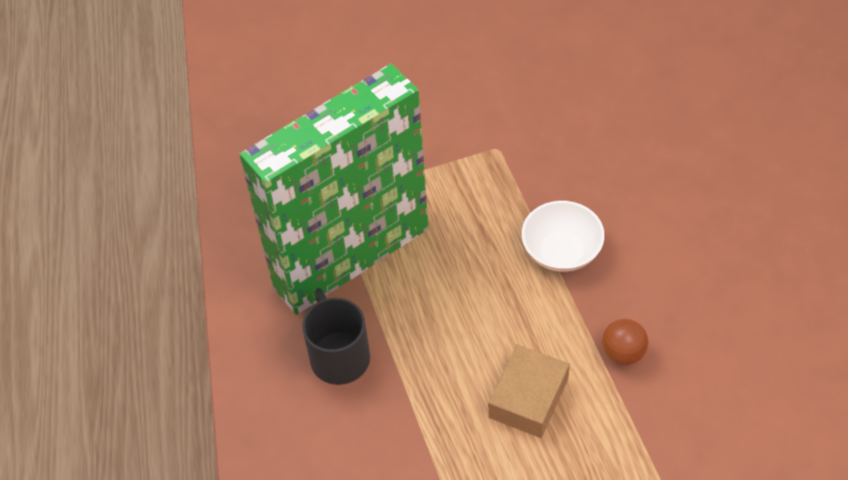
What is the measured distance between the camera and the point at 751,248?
1766 millimetres

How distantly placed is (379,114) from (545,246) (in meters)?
0.340

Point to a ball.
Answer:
[625, 341]

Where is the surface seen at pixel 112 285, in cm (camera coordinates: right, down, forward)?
(-61.5, 9.0, 267.6)

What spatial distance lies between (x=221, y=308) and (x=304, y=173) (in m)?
0.293

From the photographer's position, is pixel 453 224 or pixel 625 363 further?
pixel 453 224

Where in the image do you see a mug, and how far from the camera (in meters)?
(336, 332), 1.716 meters

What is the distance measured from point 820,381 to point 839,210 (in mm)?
264

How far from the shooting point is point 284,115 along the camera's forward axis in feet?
6.333

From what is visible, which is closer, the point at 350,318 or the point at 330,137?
the point at 330,137

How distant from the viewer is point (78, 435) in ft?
8.172

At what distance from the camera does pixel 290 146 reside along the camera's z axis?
1.533m

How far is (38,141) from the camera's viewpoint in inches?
113.99

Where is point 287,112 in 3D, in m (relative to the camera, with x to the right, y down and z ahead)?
(-0.195, -0.182, 1.933)

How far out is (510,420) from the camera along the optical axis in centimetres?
162.1

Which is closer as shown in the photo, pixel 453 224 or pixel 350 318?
pixel 350 318

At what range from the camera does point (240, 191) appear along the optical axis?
73.09 inches

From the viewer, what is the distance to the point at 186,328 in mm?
2612

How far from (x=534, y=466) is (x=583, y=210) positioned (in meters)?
0.357
